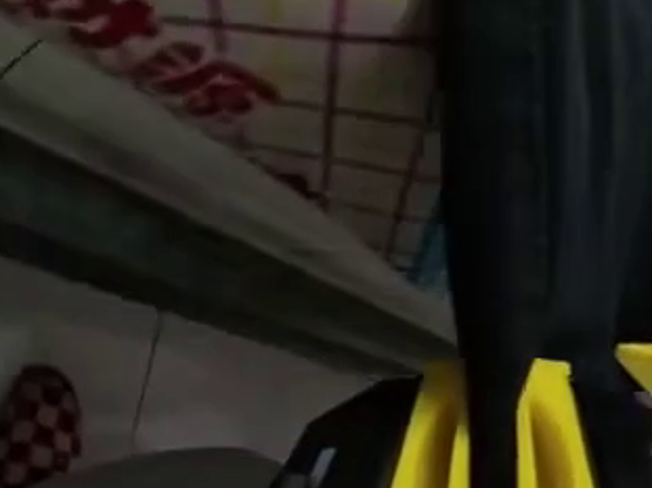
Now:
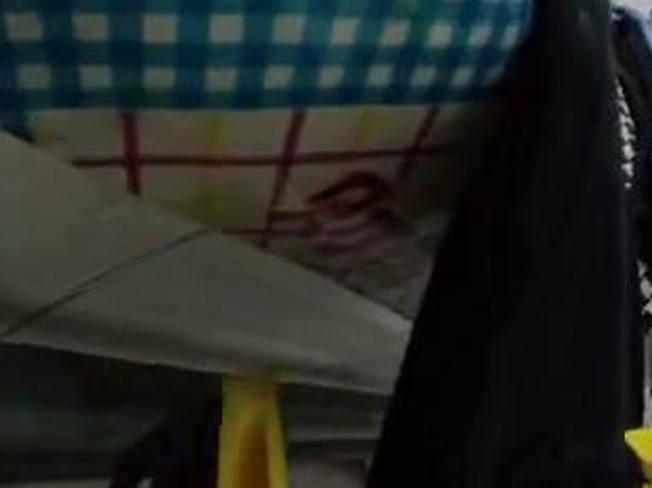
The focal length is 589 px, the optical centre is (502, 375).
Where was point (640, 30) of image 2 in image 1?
out of view
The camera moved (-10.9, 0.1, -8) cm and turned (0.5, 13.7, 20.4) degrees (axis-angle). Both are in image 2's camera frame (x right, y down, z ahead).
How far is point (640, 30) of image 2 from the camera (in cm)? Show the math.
Same point in image 1: out of view, so can't triangulate
Depth by eye ≈ 63.2 cm
